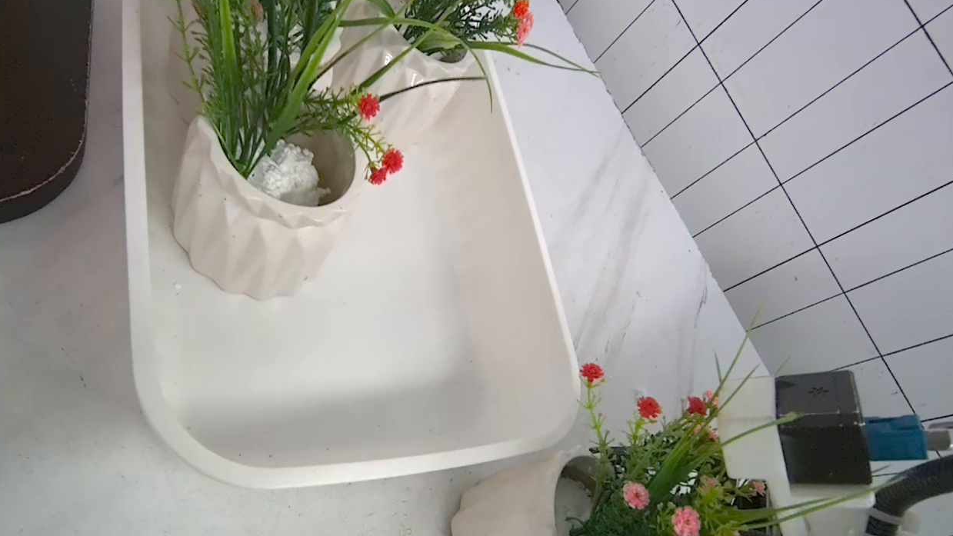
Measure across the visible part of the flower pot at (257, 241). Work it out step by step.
Actual size: about 9.0 cm
Opposite edges: (173, 199), (344, 223)
Apparent size = sqrt((344 - 173)^2 + (223 - 199)^2) = 173 px
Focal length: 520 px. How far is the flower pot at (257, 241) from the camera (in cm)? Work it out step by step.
Depth = focal length * actual size / apparent size = 520 * 9.0 / 173 = 27.1 cm
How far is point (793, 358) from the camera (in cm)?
65.2
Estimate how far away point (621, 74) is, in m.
0.714
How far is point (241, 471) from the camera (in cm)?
19.8
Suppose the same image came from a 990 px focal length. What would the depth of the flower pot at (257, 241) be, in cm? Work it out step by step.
Depth = focal length * actual size / apparent size = 990 * 9.0 / 173 = 51.5 cm
